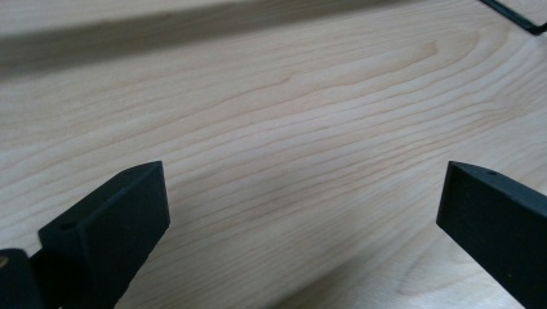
If I'm looking through this camera, how far away is the spot at pixel (x=5, y=126)? A rough figure will do. -> About 14cm.
Find the distance between the spot at pixel (x=3, y=146) and the camera. A rough figure will do. -> About 14cm.
Please give distance of the spot at pixel (x=243, y=213) from the spot at pixel (x=5, y=126). A rough figure will do. -> About 13cm.
distance camera the spot at pixel (x=5, y=139)
A rough figure will do. -> About 14cm.
